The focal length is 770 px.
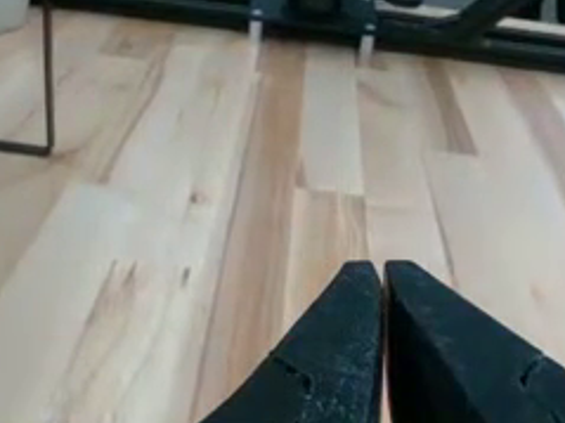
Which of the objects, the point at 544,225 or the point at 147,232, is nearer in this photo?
the point at 147,232

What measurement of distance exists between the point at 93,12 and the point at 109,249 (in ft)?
1.431

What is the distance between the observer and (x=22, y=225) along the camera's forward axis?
441mm

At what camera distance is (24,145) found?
1.705 feet

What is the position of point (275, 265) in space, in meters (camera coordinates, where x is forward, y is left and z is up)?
(0.438, 0.004, -0.030)

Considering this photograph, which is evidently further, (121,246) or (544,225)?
(544,225)

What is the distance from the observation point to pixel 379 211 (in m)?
0.509

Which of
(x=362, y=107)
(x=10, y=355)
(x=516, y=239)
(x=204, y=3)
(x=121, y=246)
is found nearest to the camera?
(x=10, y=355)

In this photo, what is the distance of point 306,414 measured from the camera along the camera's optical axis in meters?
0.064

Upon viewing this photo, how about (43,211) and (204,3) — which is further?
(204,3)

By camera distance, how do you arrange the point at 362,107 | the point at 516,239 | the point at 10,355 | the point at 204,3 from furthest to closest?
the point at 204,3, the point at 362,107, the point at 516,239, the point at 10,355

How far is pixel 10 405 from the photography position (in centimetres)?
32.5

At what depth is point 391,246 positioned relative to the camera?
47.1cm

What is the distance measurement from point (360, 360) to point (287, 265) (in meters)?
0.365

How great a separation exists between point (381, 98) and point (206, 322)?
361mm

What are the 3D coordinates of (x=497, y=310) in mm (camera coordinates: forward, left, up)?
(428, -121, -55)

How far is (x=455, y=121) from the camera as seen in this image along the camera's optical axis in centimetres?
66.4

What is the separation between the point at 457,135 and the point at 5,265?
380mm

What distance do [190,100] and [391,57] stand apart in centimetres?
26.1

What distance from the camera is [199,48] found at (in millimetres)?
738

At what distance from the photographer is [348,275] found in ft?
0.326

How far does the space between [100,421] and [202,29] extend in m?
0.541

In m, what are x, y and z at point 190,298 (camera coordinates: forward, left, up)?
(0.402, 0.047, -0.045)
